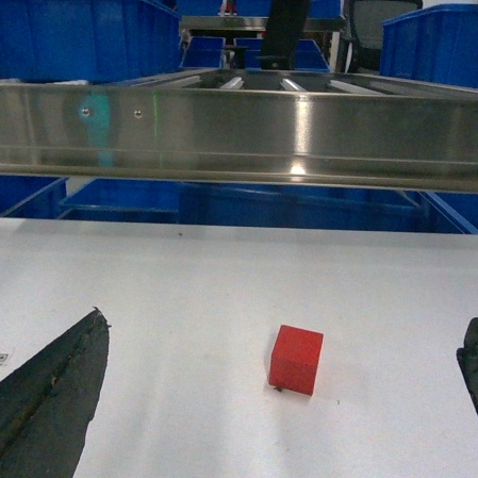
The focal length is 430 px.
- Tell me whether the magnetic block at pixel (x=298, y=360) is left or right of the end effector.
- Right, no doubt.
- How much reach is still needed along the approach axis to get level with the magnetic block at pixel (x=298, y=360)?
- 0.153 m from the fingertips.
